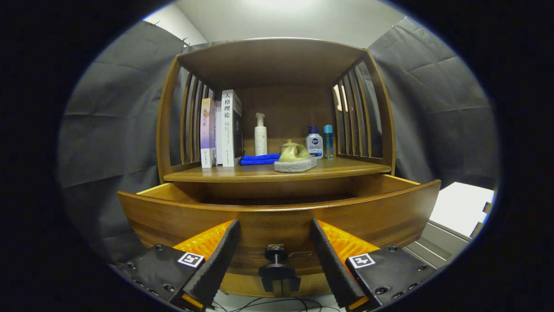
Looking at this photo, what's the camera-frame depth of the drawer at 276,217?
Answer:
0.138 metres.
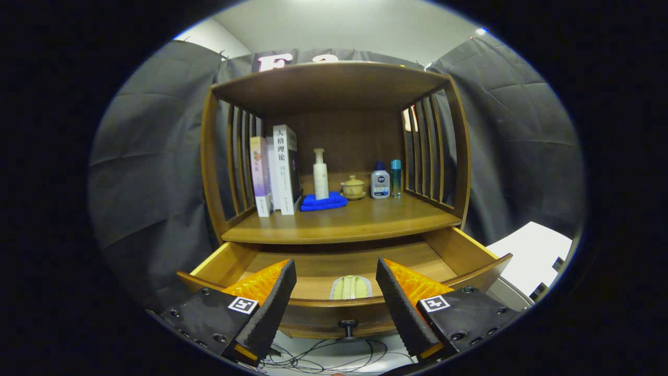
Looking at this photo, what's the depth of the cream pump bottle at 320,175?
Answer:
0.528 metres.
